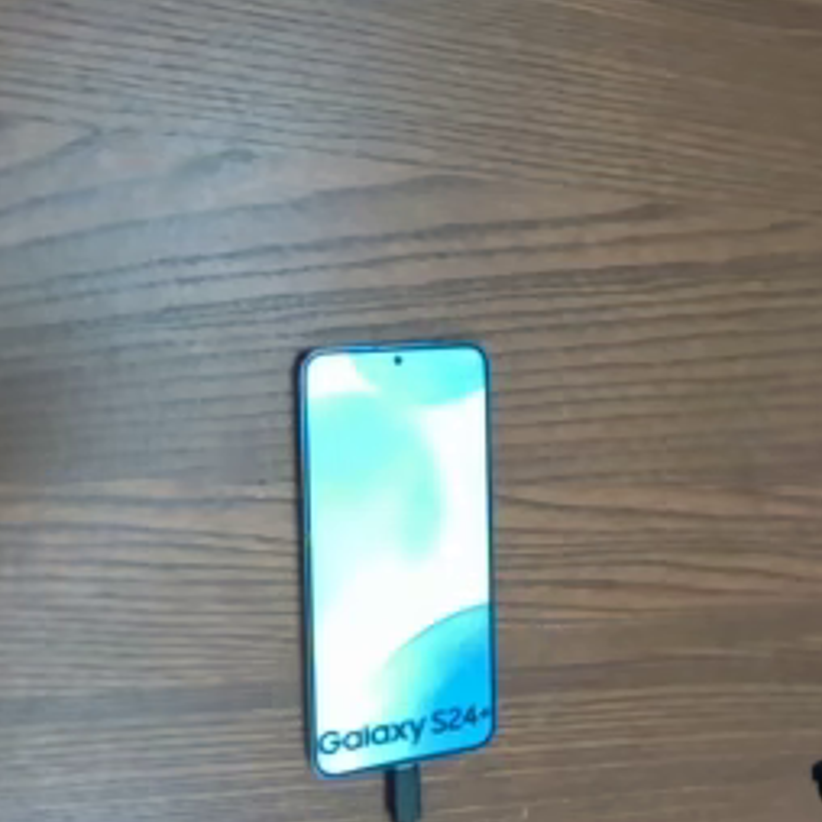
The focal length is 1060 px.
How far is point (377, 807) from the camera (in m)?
0.402
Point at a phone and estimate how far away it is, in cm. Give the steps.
Pixel: (396, 422)
Edges: (391, 347), (405, 761)
Apparent size = √((405 - 391)² + (761 - 347)²) = 414 px
Physical size ≈ 15.7 cm
Depth = focal length · physical size / apparent size = 1060 · 15.7 / 414 = 40.2 cm
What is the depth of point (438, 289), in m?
0.406
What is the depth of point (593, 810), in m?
0.439
